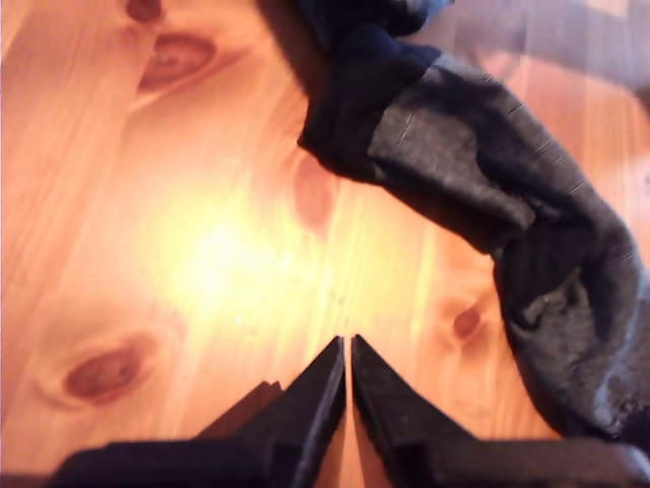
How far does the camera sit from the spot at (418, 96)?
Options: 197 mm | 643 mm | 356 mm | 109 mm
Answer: 197 mm
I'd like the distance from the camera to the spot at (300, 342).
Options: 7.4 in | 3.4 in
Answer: 7.4 in
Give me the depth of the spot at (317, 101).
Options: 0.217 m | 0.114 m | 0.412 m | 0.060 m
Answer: 0.217 m
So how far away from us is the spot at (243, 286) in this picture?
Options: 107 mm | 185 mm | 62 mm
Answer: 185 mm
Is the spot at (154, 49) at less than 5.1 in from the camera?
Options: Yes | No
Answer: No
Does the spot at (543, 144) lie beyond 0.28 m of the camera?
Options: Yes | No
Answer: No
